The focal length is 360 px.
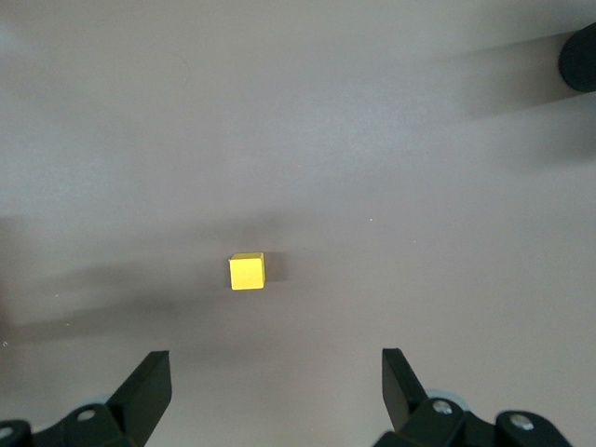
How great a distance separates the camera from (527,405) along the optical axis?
0.64m

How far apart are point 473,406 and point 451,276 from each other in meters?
0.25

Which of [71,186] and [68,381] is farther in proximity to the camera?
[68,381]

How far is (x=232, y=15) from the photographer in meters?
0.55

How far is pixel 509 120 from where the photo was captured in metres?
0.56

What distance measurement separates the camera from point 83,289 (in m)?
0.62

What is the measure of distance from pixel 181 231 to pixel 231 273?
0.12 meters

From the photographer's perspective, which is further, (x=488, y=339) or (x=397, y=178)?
(x=488, y=339)

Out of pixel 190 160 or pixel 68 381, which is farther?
pixel 68 381

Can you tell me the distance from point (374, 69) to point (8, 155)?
0.61m

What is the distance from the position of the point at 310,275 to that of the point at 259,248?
98 millimetres

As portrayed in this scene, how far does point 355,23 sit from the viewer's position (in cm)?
54.8

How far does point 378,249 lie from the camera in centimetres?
60.2

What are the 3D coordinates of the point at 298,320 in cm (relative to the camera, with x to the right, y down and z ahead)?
(-0.3, 16.6, 62.4)

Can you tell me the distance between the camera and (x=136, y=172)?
590 millimetres

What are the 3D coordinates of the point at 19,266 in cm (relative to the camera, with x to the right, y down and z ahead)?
(-48.8, 7.3, 61.9)

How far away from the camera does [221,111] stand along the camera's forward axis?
57.2cm

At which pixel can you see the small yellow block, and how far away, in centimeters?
(247,272), 56.1 centimeters
